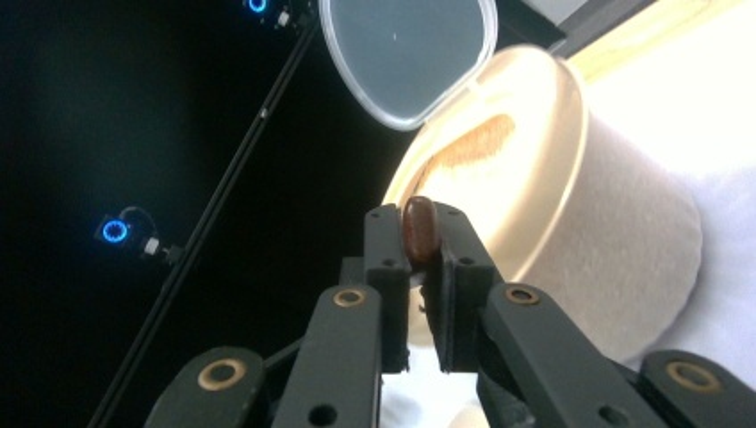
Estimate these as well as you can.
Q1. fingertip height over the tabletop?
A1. 7.9 inches.

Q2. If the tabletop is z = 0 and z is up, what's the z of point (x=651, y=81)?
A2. 0.0 inches.

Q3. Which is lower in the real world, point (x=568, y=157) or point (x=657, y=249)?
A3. Point (x=657, y=249).

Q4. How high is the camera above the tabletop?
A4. 9.4 inches.

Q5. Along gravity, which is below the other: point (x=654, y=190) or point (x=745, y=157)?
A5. Point (x=745, y=157).

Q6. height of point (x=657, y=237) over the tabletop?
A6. 2.3 inches.

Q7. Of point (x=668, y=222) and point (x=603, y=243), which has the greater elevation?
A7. Point (x=603, y=243).

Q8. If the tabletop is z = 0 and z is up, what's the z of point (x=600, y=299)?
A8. 2.8 inches.

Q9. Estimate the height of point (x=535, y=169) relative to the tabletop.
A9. 5.7 inches.

